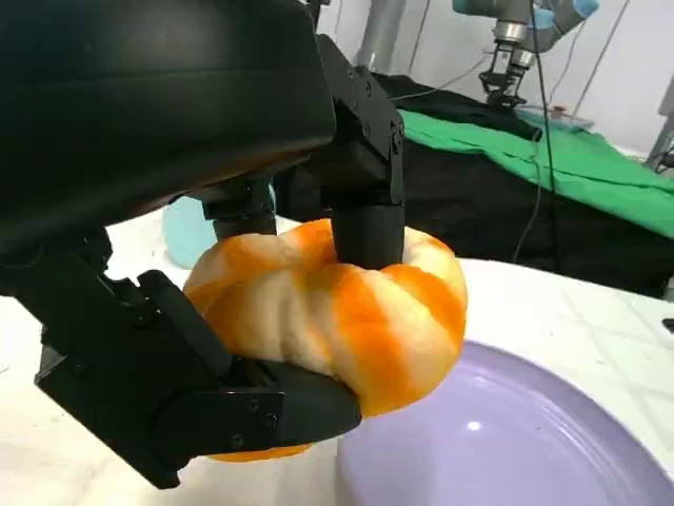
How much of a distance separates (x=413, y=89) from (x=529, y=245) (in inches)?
21.07

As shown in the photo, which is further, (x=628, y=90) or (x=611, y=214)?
(x=628, y=90)

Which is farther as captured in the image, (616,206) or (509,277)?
(616,206)

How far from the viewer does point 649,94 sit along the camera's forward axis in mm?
1776

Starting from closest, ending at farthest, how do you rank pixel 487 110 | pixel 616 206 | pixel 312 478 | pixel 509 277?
pixel 312 478 → pixel 509 277 → pixel 616 206 → pixel 487 110

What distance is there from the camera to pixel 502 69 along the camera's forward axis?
1065 millimetres

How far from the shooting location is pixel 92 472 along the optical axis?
0.652ft

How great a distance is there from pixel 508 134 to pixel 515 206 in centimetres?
28.2

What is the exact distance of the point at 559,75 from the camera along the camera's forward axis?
1846mm

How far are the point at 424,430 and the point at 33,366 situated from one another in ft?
0.80

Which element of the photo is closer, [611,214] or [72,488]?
[72,488]

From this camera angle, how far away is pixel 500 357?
31.5cm

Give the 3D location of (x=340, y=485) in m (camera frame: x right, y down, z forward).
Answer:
(-0.001, 0.125, 0.222)

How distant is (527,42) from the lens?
1.04 m

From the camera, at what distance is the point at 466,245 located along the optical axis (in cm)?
75.0

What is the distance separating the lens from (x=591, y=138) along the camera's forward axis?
1287mm

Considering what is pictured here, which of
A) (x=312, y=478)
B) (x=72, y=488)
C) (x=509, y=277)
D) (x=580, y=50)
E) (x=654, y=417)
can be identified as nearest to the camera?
(x=72, y=488)

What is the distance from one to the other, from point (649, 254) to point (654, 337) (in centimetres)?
34.4

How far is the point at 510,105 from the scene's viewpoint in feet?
3.92

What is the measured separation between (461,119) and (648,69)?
4.449 feet

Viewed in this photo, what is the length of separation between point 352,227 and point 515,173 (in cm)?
65.2

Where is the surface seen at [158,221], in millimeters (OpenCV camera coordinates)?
(-195, -35, 439)

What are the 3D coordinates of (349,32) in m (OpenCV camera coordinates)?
(0.029, -1.004, 1.854)
